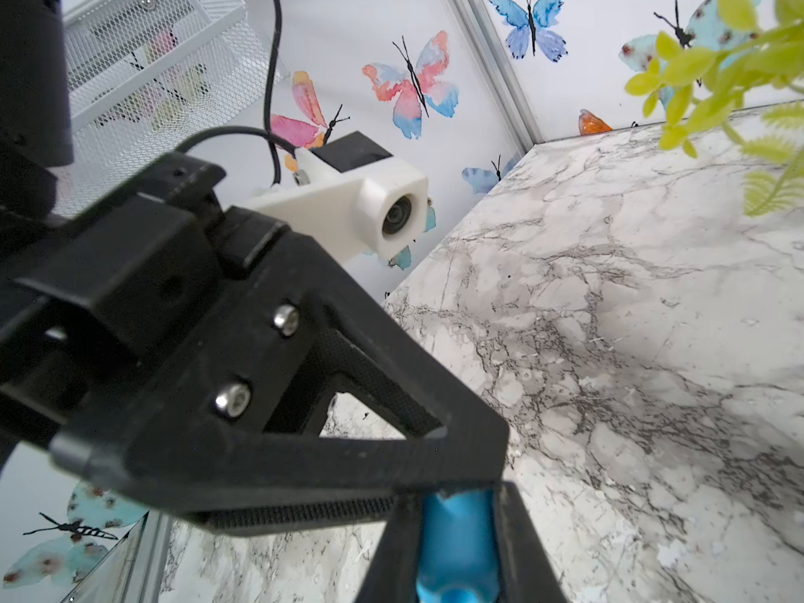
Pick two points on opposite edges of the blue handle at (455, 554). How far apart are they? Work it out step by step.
Real size ≈ 1.6 cm
Edges: (420, 554), (497, 554)
Size in the image = 497 - 420 = 77 px
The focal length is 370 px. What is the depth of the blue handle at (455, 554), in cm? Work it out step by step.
Depth = focal length · real size / size in the image = 370 · 1.6 / 77 = 7.7 cm
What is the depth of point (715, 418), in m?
0.197
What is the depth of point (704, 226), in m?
0.288
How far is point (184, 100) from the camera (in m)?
0.429
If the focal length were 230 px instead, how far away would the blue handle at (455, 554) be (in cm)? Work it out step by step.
Depth = focal length · real size / size in the image = 230 · 1.6 / 77 = 4.8 cm
